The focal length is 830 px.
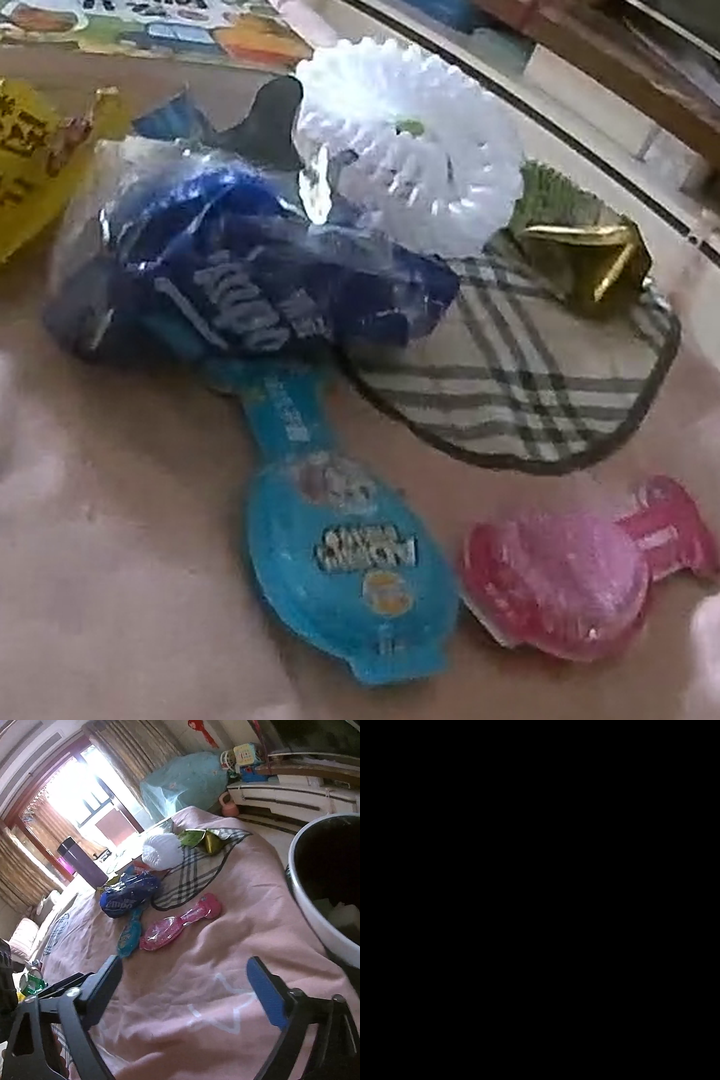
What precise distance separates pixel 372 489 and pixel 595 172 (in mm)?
1101

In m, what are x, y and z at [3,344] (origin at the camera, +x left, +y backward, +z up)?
(0.088, -0.196, 0.006)

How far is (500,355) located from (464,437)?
4.8 centimetres

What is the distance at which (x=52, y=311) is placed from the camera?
0.623ft

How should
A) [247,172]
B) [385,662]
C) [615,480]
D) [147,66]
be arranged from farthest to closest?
[147,66]
[615,480]
[247,172]
[385,662]

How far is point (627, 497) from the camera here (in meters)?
0.24

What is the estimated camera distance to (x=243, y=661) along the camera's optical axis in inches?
6.01

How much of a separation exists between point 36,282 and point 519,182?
0.505ft

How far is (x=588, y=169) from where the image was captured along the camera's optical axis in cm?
118.9

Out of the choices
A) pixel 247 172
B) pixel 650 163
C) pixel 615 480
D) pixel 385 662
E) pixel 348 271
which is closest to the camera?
pixel 385 662

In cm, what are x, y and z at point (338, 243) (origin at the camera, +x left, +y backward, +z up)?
(0.4, -19.7, 2.8)

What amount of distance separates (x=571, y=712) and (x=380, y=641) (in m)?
0.05

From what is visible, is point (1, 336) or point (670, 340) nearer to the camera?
point (1, 336)

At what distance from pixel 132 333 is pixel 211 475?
0.121 feet

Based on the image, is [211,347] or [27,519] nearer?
[27,519]

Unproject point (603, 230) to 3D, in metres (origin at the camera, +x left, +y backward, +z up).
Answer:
(-0.092, -0.307, 0.052)

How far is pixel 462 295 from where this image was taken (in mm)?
292

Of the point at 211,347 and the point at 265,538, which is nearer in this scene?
the point at 265,538

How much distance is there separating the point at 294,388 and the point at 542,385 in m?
0.10

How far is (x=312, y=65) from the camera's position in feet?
0.86

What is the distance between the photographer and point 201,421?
0.653ft

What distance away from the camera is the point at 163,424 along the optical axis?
194mm

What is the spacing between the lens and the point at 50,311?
0.626 feet
